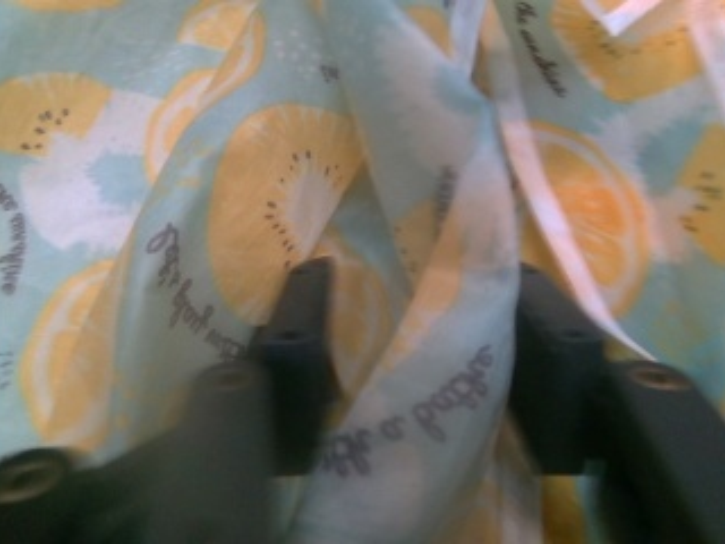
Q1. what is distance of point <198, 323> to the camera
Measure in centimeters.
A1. 9.0 cm

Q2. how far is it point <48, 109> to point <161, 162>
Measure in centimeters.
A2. 5.0 cm

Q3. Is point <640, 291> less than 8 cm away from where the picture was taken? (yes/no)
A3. No

